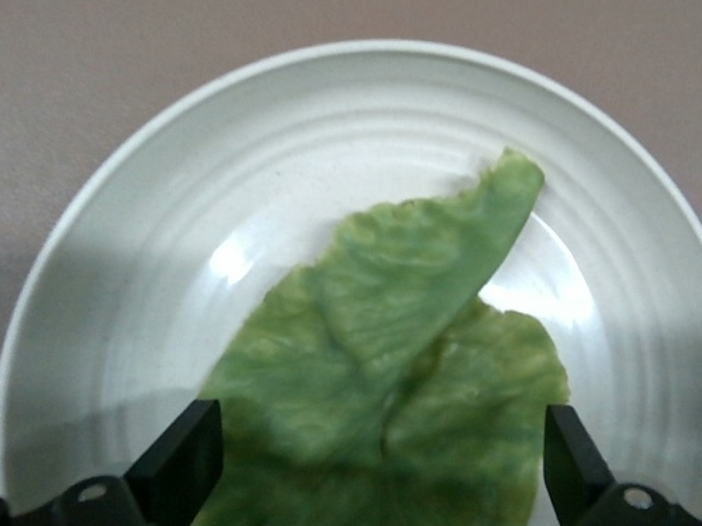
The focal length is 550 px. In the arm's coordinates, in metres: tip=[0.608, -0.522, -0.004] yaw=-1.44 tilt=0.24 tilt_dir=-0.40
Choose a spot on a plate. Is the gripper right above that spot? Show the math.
Plate: at (230, 192)
Spot straight below the gripper: (384, 430)
Gap right in the image ≈ -0.044 m
Gap up in the image ≈ 0.071 m
Image right, in the arm's axes = (cos(yaw), sin(yaw)) = (cos(-1.44), sin(-1.44)) = (0.130, -0.991)
Image up, in the arm's axes = (-sin(yaw), cos(yaw)) = (0.991, 0.130)
Move = gap right × image right + gap up × image up = -0.044 × (0.130, -0.991) + 0.071 × (0.991, 0.130) = (0.065, 0.053) m
Goal = tip + move = (0.608, -0.522) + (0.065, 0.053) = (0.673, -0.469) m
Length of the move = √(0.065² + 0.053²) = 0.084 m
Lined up (within 0.02 m)? 0.084 ≥ 0.02, so no
